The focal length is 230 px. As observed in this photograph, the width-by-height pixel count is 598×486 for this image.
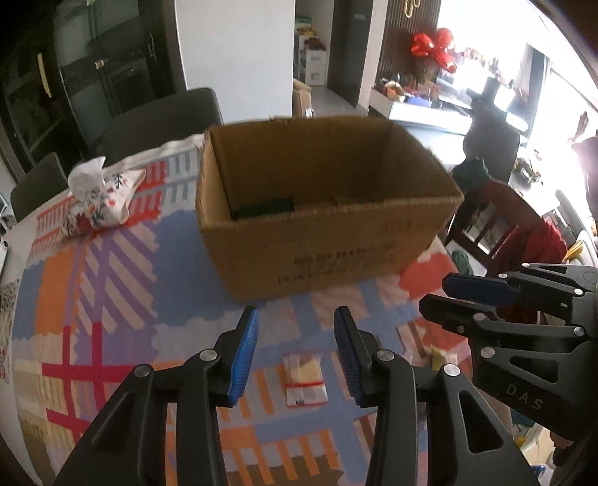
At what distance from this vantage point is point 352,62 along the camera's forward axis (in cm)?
201.3

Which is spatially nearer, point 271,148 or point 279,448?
point 279,448

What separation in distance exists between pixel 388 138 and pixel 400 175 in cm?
5.3

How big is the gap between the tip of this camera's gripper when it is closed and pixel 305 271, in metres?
0.091

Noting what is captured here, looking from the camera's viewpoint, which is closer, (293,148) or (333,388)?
(333,388)

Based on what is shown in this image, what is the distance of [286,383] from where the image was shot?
0.218 metres

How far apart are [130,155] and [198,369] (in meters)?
0.670

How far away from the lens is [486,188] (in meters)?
0.384

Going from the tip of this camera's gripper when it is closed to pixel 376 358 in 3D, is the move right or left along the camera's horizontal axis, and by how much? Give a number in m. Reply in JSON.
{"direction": "right", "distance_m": 0.029}

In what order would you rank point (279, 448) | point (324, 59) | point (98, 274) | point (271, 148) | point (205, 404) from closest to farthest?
point (205, 404), point (279, 448), point (271, 148), point (98, 274), point (324, 59)

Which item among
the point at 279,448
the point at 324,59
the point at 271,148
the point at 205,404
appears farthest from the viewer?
the point at 324,59

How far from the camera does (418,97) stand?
1620 millimetres

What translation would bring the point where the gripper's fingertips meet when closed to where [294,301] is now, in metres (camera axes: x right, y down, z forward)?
(-0.002, 0.022, 0.141)

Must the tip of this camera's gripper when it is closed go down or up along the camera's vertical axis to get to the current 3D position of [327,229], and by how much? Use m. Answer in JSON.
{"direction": "up", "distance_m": 0.053}

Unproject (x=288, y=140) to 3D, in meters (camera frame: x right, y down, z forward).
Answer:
(-0.009, -0.133, 0.246)

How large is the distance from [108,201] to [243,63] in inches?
42.62

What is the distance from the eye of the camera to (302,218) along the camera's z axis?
14.9 centimetres

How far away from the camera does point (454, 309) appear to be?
105 mm

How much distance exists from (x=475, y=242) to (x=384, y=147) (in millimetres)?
405

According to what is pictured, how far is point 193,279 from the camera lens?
282 mm

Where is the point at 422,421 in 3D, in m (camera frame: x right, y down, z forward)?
(0.149, 0.198, 0.187)

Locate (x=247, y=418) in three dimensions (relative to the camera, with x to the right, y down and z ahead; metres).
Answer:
(-0.052, 0.174, 0.196)

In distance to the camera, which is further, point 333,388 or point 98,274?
point 98,274

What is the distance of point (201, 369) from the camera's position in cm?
6.4

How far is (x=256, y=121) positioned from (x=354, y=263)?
0.608 ft

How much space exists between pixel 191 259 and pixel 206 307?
0.250 feet

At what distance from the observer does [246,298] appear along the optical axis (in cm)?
25.1
